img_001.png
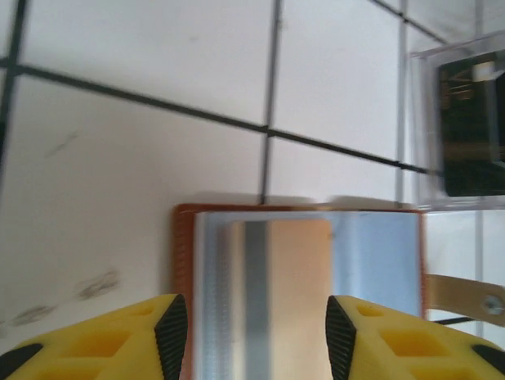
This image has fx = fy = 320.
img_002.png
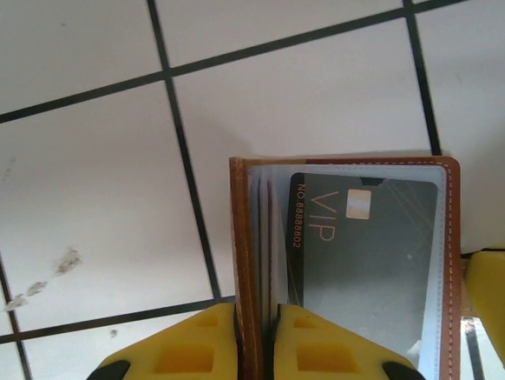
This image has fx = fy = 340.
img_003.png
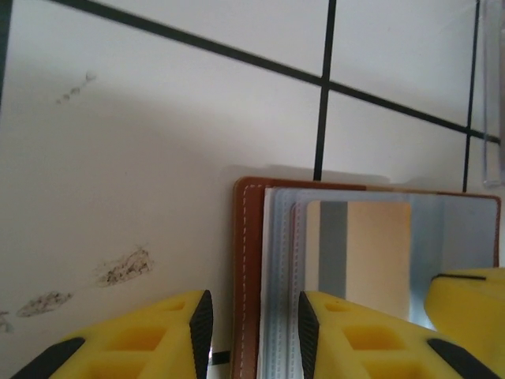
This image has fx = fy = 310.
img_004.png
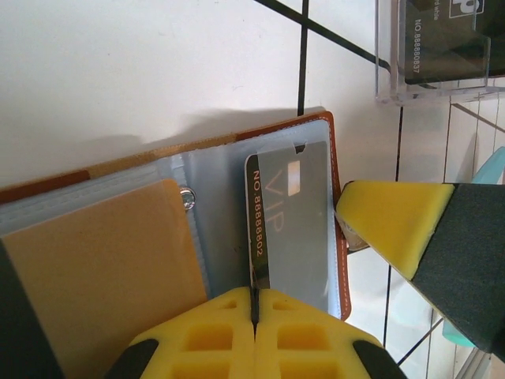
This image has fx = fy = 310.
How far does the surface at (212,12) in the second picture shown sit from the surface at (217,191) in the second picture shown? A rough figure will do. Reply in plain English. My estimate is 3 inches.
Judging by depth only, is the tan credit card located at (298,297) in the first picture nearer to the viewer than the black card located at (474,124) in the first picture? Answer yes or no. Yes
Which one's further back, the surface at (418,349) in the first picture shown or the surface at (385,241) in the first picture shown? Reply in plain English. The surface at (385,241) in the first picture shown is more distant.
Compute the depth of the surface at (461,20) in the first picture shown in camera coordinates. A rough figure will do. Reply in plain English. About 10 inches.
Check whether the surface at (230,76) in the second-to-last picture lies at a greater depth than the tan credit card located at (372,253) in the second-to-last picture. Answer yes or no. No
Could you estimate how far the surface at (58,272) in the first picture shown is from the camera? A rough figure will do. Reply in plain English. 4 inches or so.
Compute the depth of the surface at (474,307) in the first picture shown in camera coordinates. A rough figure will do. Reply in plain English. The camera is 7 inches from the surface at (474,307) in the first picture shown.
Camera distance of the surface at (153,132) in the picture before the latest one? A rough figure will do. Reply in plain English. 4 inches, roughly.
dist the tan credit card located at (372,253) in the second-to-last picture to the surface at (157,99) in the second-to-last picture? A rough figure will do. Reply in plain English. Approximately 4 inches.
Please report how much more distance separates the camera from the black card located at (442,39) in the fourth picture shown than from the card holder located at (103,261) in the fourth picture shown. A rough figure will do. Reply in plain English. I'd say 4 inches.
